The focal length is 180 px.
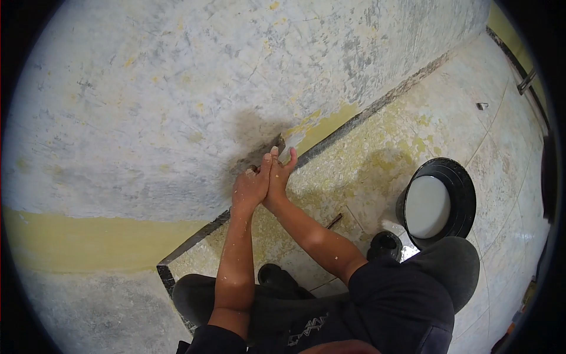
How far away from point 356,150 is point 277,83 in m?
0.446

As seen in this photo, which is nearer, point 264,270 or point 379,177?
point 379,177

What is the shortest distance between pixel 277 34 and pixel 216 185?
0.387m

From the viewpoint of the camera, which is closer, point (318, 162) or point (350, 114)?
point (350, 114)

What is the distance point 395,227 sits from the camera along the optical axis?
1.705 feet

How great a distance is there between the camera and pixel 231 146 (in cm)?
36.1

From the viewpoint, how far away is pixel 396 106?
0.568m

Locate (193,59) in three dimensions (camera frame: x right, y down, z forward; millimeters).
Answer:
(-105, -145, 168)

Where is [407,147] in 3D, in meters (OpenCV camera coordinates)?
(0.473, -0.110, 0.540)

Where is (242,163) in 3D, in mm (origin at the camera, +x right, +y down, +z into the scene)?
(-90, -36, 442)

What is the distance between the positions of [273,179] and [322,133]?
0.245m

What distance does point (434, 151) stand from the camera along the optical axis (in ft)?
1.600

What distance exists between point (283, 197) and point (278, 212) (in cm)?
3.6

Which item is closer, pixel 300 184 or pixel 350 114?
pixel 350 114

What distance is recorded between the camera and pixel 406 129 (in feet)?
1.792

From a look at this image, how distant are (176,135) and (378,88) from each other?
55.1 centimetres

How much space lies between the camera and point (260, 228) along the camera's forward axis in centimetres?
70.1

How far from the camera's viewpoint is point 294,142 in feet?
1.607

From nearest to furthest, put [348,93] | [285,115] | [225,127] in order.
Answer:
[225,127]
[285,115]
[348,93]

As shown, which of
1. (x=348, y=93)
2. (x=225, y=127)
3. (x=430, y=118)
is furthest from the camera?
(x=430, y=118)

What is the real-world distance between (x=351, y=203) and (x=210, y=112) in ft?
1.734

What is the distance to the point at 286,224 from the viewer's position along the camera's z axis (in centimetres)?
38.2

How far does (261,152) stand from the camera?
0.445 metres
